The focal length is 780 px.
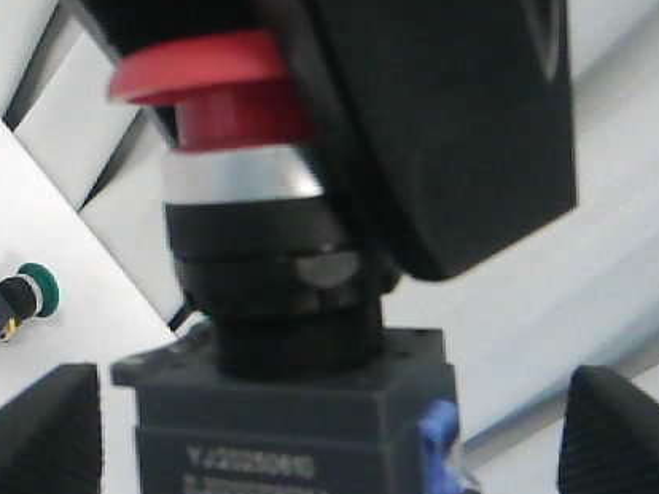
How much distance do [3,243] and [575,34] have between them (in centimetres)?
41.1

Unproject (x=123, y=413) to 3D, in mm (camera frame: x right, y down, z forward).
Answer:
(-141, 114, 543)

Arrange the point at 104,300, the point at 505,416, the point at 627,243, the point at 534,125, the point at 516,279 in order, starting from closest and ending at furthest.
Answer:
the point at 534,125
the point at 627,243
the point at 516,279
the point at 505,416
the point at 104,300

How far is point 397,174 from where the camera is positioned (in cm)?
7.5

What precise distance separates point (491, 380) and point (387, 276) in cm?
41.4

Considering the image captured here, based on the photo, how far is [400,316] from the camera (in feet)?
1.65

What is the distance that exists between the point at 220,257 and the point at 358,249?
0.01 metres

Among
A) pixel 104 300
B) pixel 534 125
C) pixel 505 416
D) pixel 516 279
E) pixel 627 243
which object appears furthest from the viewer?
pixel 104 300

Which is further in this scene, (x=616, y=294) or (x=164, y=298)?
(x=164, y=298)

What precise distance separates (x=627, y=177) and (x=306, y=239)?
36.3 centimetres

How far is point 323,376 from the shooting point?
8.5 cm

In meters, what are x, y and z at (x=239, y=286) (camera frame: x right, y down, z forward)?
(-0.010, 0.004, 0.086)

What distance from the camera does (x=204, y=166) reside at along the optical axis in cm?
8.5

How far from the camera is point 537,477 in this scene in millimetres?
482

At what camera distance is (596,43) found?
0.42m

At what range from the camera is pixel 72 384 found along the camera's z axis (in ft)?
0.34

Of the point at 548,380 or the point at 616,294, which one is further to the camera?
the point at 548,380

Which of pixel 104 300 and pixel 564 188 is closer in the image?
pixel 564 188

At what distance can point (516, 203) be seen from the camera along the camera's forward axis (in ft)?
0.27

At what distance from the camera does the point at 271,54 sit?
79 millimetres

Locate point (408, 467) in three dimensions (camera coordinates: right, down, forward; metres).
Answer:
(0.008, 0.023, 0.081)

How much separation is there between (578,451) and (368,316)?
0.140 ft
